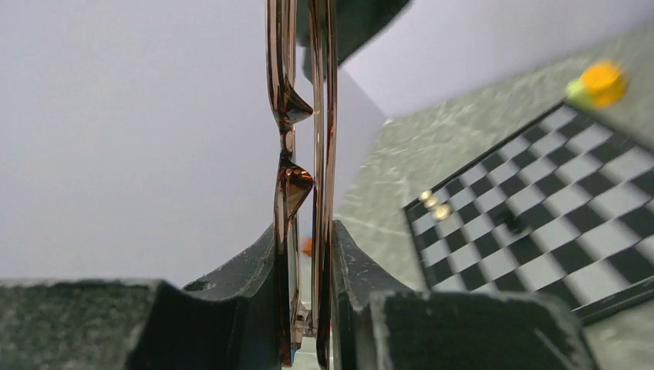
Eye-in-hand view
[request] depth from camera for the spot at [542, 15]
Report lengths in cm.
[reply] 61 cm
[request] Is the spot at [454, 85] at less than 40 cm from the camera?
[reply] no
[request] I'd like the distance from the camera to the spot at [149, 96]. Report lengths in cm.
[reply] 64 cm
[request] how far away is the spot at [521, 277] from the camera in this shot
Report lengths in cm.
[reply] 38 cm
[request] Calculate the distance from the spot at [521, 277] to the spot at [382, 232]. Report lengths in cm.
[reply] 30 cm
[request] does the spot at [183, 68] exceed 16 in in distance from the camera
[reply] yes
